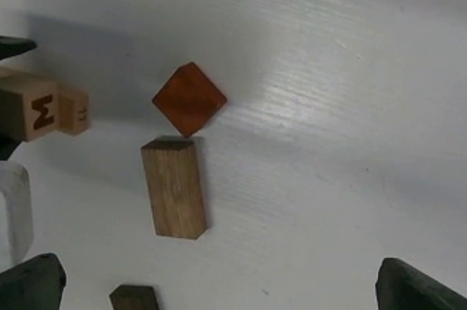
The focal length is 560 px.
Would the dark brown rectangular wooden block at <136, 307> be cut away before the middle if you cropped the photo bit by bit from its left side?
Yes
Would at least one of these be false in the camera view: 'the dark brown rectangular wooden block at <136, 307> is right of the gripper', 'the gripper is left of the dark brown rectangular wooden block at <136, 307>'?
Yes
Picture a shutter sliding down over the image from the top. Which gets covered first: the grained block at <189, 99> or the dark brown rectangular wooden block at <136, 307>?
The grained block
If rows were numbered upward starting from the bottom edge, which of the grained block at <189, 99> or the dark brown rectangular wooden block at <136, 307> would be in a lower-numbered row?
The dark brown rectangular wooden block
